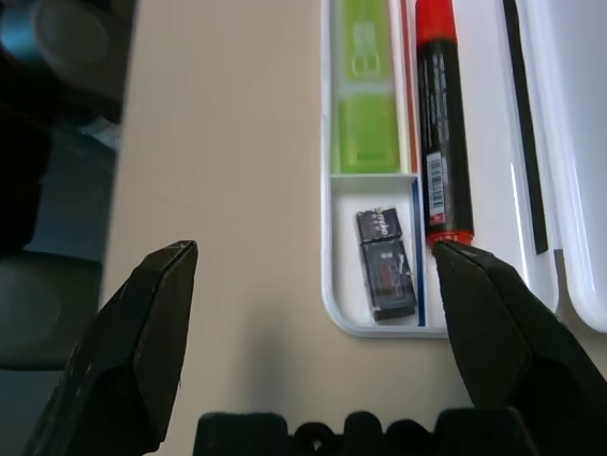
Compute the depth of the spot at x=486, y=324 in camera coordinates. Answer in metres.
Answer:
0.094 m.
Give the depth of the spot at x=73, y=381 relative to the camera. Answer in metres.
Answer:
0.073 m.
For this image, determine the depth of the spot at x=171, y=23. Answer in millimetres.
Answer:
212 mm.
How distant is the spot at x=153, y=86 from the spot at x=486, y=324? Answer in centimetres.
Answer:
18.0 cm.
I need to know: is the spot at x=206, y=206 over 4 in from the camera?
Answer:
Yes.
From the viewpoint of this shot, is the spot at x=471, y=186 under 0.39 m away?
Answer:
Yes.
